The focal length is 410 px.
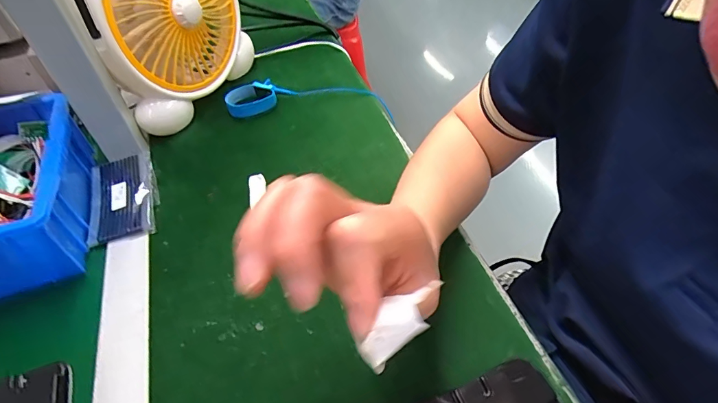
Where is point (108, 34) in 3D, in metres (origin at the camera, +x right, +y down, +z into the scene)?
(-0.249, -0.166, 0.408)

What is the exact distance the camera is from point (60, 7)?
0.362 m

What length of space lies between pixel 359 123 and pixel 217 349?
31.3 cm

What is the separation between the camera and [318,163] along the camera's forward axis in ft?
1.549

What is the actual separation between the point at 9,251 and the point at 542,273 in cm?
48.9

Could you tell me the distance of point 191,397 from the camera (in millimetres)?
311

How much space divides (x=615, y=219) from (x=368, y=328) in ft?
0.665

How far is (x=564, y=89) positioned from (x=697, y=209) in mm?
117

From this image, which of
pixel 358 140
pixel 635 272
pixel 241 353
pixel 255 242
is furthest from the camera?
pixel 358 140

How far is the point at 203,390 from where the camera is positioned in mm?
314

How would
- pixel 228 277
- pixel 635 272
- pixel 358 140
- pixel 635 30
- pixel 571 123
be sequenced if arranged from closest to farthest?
pixel 635 30, pixel 635 272, pixel 571 123, pixel 228 277, pixel 358 140

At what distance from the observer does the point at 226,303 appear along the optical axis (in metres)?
0.361

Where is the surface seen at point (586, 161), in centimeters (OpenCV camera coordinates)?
(16.3, -2.9, 29.3)

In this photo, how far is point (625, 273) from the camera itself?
0.273 metres

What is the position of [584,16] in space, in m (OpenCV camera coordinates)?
(0.144, -0.118, 0.261)

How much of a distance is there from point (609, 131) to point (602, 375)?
0.193 meters

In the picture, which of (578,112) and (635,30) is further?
(578,112)

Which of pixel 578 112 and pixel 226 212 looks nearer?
pixel 578 112

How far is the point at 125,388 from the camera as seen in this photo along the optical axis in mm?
314

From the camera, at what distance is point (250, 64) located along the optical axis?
0.628 metres

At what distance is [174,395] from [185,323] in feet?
0.192

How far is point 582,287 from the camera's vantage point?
13.00 inches

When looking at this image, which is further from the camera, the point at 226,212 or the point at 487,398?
the point at 226,212
